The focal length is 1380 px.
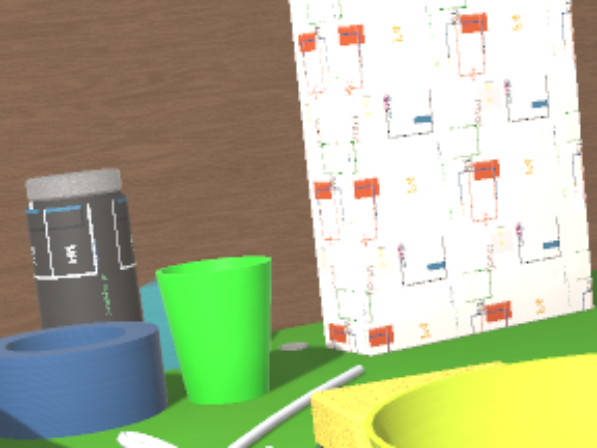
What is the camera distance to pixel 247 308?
81.8cm

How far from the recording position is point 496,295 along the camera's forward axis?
0.98 metres

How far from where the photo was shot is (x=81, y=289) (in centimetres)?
92.2

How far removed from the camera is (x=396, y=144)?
3.059ft

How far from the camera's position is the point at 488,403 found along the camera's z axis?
0.58m

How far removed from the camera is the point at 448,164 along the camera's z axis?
95.4cm

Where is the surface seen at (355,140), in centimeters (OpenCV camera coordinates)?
(3.7, -5.5, 91.6)

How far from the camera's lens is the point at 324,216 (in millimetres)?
954

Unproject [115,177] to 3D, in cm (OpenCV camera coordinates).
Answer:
(-12.5, -3.2, 93.9)

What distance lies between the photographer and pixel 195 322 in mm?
816

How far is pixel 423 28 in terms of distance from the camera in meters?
0.94
